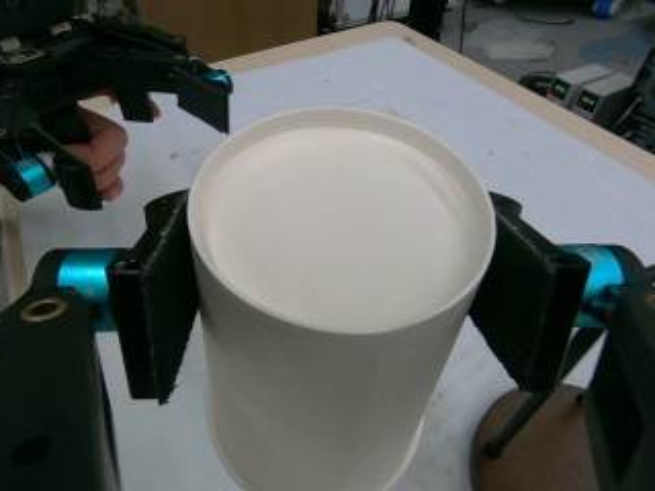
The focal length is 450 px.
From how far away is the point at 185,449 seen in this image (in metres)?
0.237

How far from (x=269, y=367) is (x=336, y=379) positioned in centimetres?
1.2

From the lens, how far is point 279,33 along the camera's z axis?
6.034 ft

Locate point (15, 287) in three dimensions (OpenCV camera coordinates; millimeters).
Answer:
(-229, 31, 308)

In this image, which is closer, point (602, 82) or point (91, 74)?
point (91, 74)

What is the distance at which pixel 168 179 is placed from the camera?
396 mm

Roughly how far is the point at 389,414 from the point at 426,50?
2.053 feet

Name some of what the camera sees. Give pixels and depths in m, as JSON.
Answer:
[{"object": "cup", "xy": [340, 205], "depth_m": 0.087}]

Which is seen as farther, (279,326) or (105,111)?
(105,111)

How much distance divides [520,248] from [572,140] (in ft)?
1.449

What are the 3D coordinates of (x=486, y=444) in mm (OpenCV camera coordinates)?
(81, 103, 235)

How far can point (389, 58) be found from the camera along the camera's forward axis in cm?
57.9

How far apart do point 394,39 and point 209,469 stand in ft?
1.906

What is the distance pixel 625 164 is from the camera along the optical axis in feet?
1.428

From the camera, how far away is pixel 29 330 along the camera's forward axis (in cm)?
5.9

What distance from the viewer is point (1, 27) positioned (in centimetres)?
19.6

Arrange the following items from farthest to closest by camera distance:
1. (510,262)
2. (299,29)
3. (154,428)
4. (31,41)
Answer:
(299,29)
(154,428)
(31,41)
(510,262)

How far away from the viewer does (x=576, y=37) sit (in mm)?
2264
